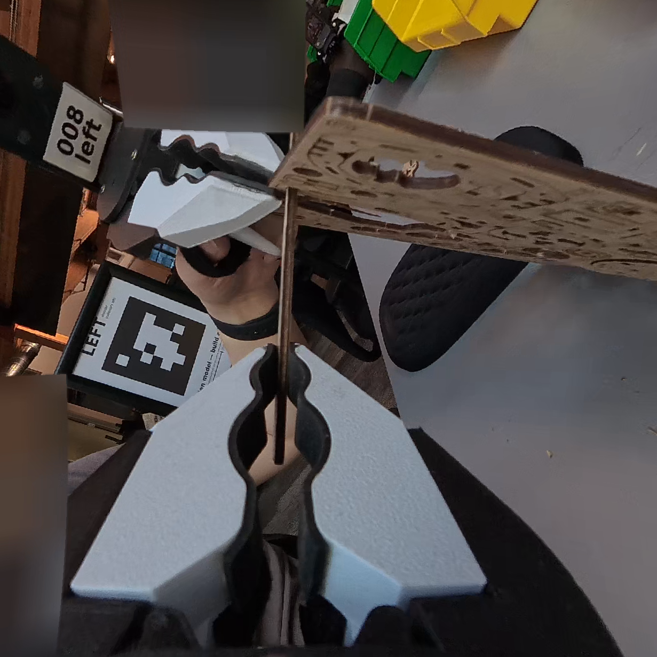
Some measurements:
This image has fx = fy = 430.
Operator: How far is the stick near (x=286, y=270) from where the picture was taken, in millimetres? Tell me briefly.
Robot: Depth: 133 millimetres.
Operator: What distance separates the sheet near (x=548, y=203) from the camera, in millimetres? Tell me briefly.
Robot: Looks like 120 millimetres.
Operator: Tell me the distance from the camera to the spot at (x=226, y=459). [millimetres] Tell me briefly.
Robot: The spot at (x=226, y=459) sits about 83 millimetres away.
